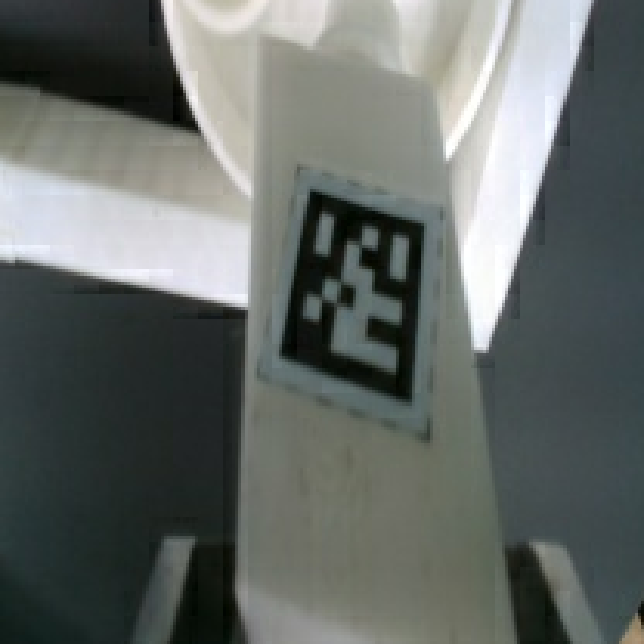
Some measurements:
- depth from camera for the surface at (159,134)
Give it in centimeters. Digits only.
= 17.5
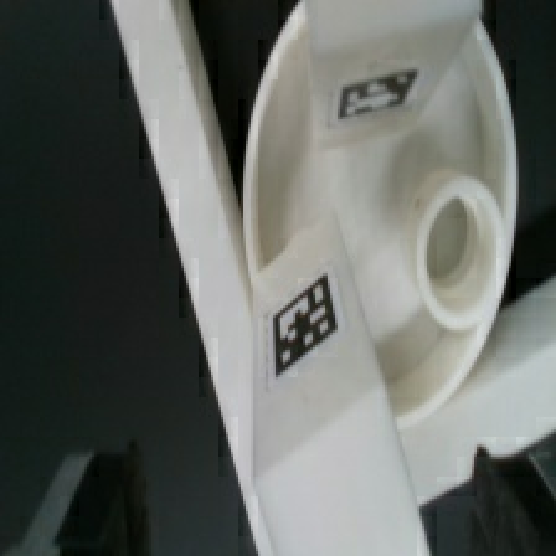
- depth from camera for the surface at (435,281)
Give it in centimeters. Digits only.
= 17.3
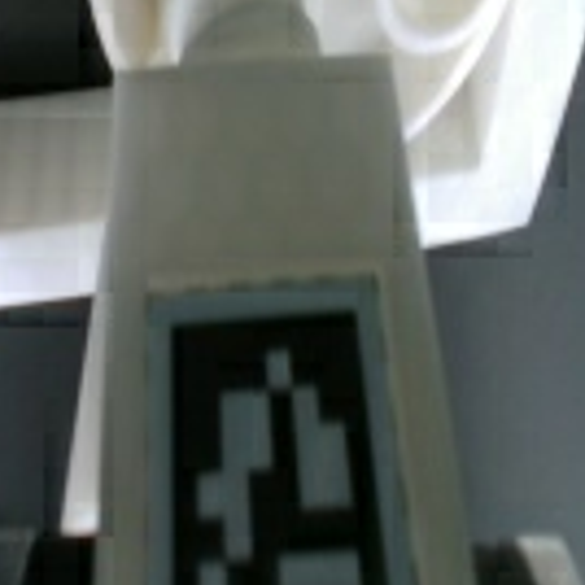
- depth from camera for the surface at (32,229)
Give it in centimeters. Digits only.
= 19.2
